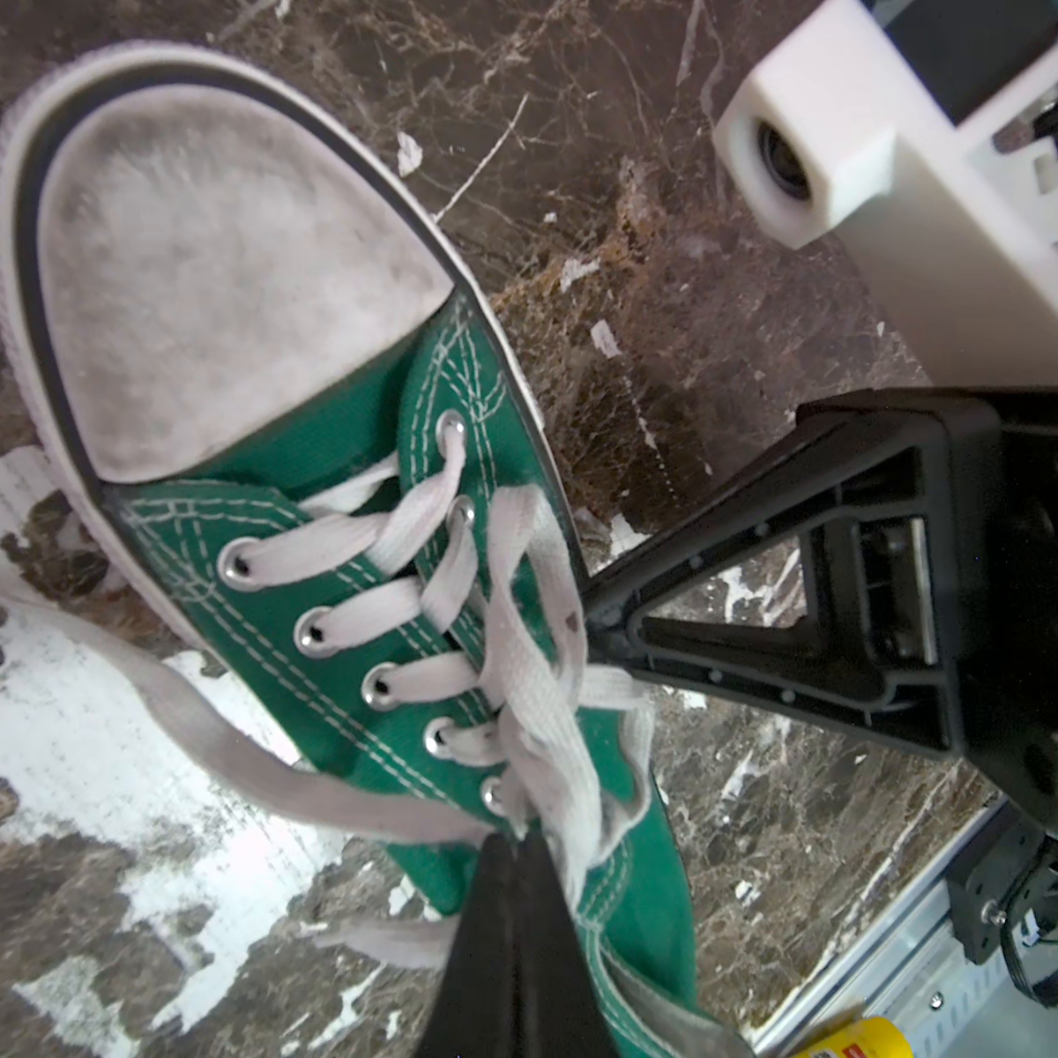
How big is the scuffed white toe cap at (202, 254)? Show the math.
Real size: about 5.5 cm
Edge pixels: (52, 347), (349, 164)
Size in pixels = sqrt((349 - 52)^2 + (347 - 164)^2) = 349 px
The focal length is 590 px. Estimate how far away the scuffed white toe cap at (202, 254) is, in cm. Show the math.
Distance from the camera = focal length * real size / size in pixels = 590 * 5.5 / 349 = 9.3 cm
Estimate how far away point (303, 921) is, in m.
0.164
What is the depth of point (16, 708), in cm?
12.7
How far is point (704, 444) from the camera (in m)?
0.194
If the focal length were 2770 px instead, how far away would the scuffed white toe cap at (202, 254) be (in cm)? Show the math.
Distance from the camera = focal length * real size / size in pixels = 2770 * 5.5 / 349 = 43.7 cm
